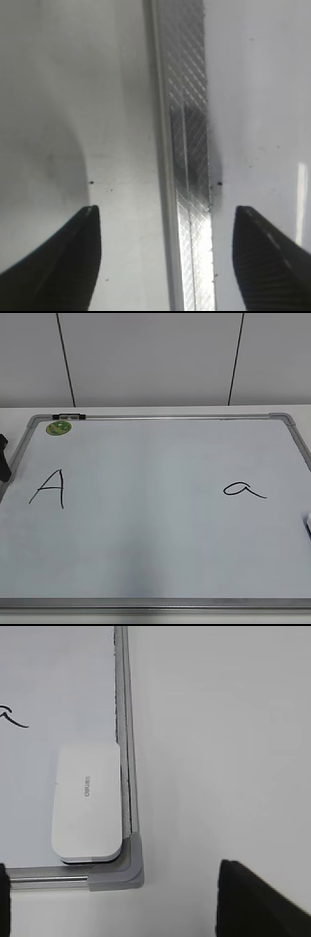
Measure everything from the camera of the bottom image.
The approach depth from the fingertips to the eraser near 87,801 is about 22.4 cm.
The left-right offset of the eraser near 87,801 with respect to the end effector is 1.7 cm left.
